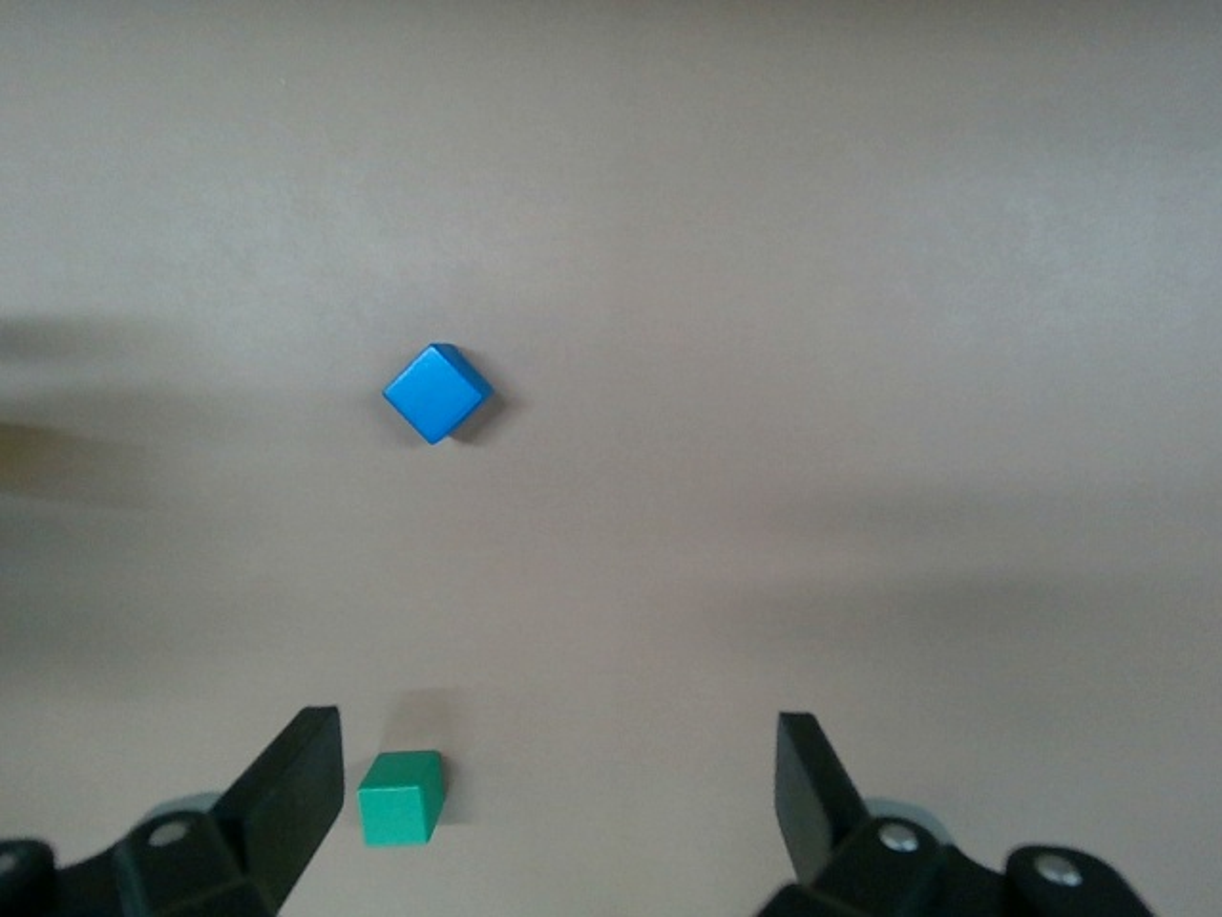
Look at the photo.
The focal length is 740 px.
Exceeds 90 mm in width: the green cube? no
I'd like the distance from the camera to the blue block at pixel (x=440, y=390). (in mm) 491
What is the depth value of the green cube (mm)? 552
